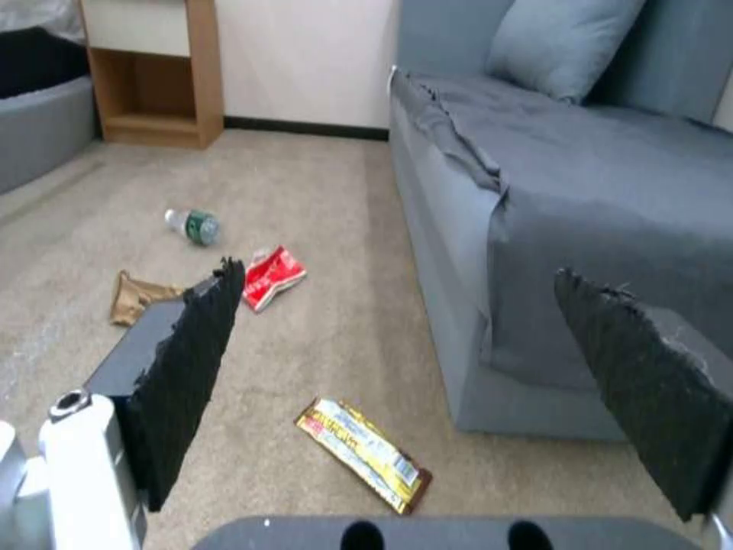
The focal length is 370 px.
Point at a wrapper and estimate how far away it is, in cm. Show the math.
Pixel: (363, 452)
Endpoints: (311, 404), (417, 496)
Size in the image = sqrt((417 - 311)^2 + (496 - 404)^2) = 140 px
Physical size: about 20.0 cm
Distance from the camera = focal length * physical size / size in the image = 370 * 20.0 / 140 = 52.9 cm
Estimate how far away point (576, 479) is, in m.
0.553
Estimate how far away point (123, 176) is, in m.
1.261
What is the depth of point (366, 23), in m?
1.703
